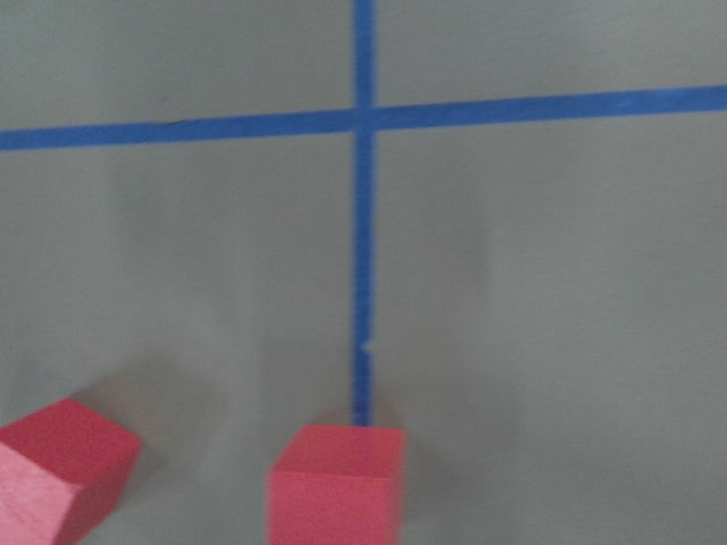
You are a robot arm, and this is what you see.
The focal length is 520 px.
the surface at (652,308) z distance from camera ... 23 centimeters
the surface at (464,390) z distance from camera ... 24 centimeters
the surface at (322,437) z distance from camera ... 24 centimeters
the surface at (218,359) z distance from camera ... 26 centimeters
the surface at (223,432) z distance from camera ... 26 centimeters
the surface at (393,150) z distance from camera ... 24 centimeters
